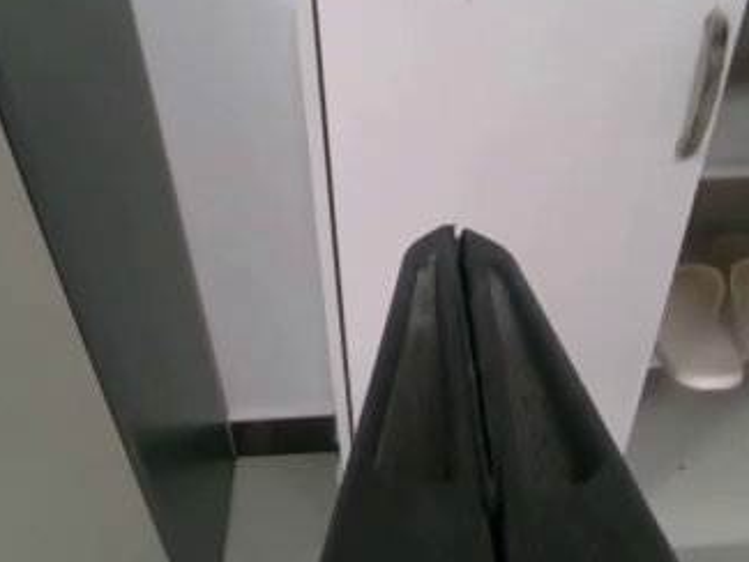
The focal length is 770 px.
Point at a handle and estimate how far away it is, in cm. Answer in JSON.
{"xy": [717, 26], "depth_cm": 40.0}
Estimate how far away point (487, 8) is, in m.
0.387
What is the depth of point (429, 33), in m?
0.392
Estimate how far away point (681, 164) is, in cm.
46.0
